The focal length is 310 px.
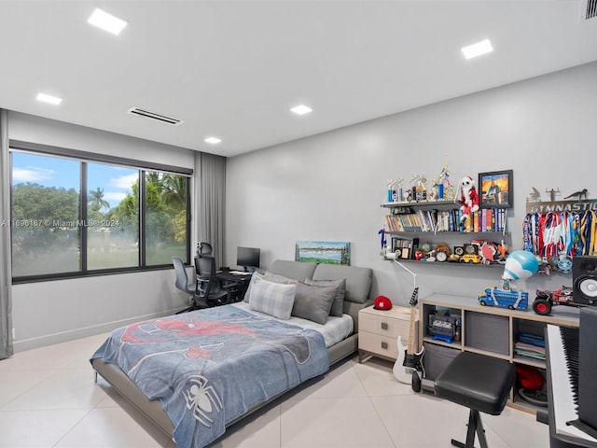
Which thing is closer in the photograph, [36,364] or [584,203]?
[584,203]

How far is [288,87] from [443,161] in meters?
1.72

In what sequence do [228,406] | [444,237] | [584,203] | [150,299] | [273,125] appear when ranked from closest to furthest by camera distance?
[228,406]
[584,203]
[444,237]
[273,125]
[150,299]

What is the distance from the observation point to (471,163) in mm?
3018

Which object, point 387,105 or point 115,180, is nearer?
point 387,105

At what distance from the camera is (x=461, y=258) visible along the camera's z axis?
2.91 meters

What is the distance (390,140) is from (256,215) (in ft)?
8.06

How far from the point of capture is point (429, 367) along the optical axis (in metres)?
2.79

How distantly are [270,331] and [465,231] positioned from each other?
79.3 inches

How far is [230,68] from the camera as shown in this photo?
8.27ft

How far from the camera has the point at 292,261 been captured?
173 inches

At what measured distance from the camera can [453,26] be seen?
6.61 feet

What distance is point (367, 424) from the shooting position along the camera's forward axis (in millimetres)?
2230

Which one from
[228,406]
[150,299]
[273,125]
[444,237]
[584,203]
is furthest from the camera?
[150,299]

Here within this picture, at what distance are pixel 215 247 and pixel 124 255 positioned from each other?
1.41 m

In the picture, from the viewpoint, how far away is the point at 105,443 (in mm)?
2045

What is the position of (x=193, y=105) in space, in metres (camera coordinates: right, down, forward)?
(-1.10, -1.24, 3.28)

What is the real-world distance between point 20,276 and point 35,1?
10.7 ft

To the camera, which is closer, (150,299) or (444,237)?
(444,237)

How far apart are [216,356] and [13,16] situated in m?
2.54

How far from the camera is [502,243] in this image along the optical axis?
2803mm

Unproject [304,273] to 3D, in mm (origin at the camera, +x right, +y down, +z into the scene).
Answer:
(80, 643, 4105)

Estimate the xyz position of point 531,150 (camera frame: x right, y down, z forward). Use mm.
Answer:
(2013, -633, 2705)
